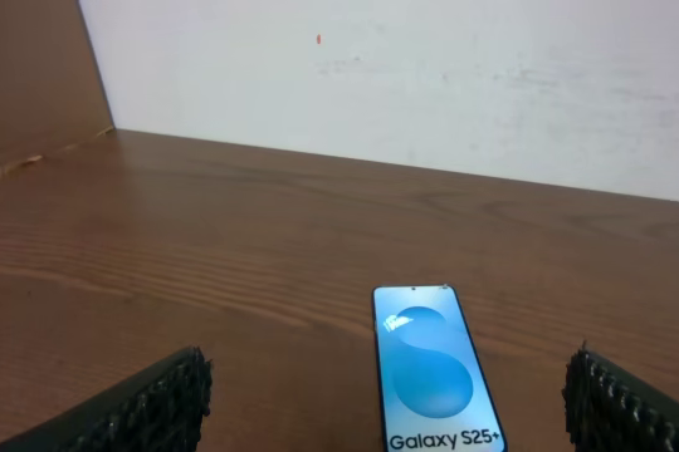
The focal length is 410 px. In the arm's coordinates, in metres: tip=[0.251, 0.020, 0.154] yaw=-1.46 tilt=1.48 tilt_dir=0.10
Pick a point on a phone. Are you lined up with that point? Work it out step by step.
Phone: at (436, 407)
Going straight down, the gripper lands: below the picture
Offset right in the picture ≈ 0.043 m
Offset up in the picture ≈ 0.102 m
Picture right, in the arm's axes = (cos(yaw), sin(yaw)) = (cos(-1.46), sin(-1.46)) = (0.111, -0.994)
Picture up, in the arm's axes = (-sin(yaw), cos(yaw)) = (0.994, 0.111)
Move = offset right * picture right + offset up * picture up = 0.043 * (0.111, -0.994) + 0.102 * (0.994, 0.111) = (0.106, -0.031) m
Goal = tip + move = (0.251, 0.020) + (0.106, -0.031) = (0.357, -0.011) m
Length of the move = sqrt(0.106^2 + (-0.031)^2) = 0.110 m
Lined up (within 0.02 m)? 0.110 >= 0.02, so no
